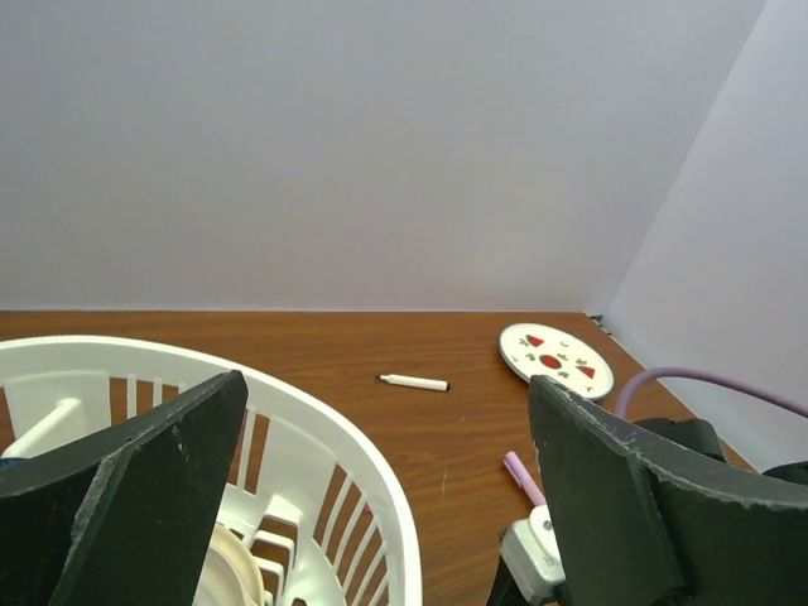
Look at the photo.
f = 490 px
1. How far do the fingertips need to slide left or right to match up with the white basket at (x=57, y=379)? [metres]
That's 0.289 m to the left.
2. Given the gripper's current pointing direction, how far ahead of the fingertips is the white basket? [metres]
Roughly 0.149 m ahead of the tips.
